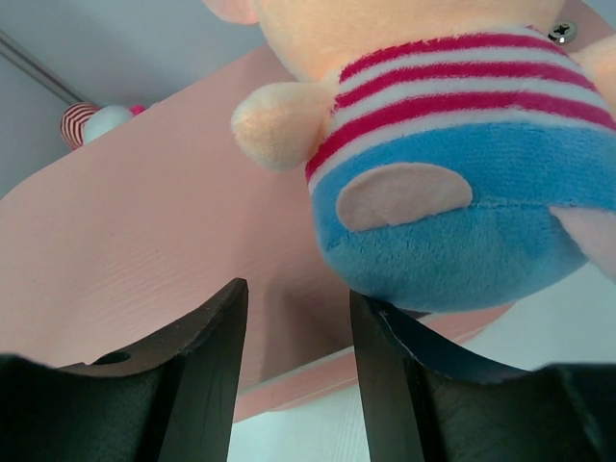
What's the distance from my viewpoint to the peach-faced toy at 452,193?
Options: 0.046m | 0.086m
0.086m
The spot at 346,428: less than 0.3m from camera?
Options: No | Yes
No
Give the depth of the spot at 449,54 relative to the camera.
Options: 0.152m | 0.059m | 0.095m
0.095m
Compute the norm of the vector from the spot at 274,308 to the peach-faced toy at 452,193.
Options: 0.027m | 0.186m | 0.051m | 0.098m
0.098m
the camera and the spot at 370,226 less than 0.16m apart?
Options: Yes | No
Yes
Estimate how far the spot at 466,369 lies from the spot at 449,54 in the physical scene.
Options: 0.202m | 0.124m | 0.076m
0.076m
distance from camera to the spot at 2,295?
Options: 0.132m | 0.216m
0.216m
